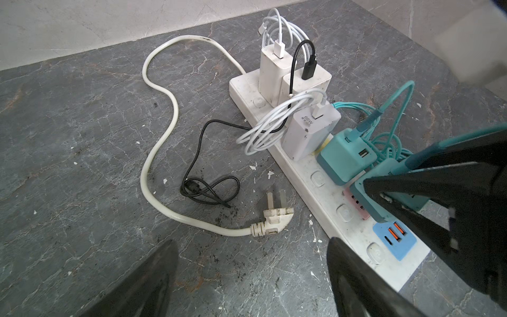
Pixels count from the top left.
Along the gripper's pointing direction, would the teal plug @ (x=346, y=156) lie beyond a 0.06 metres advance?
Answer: Yes.
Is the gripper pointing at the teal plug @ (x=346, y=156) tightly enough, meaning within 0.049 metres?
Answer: No.
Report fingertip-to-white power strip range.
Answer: 0.131 metres.
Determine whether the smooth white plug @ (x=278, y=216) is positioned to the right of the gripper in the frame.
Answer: Yes.
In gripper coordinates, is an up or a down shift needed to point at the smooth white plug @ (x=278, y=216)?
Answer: Down.
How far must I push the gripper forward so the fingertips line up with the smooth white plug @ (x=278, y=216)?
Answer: 0.077 metres.
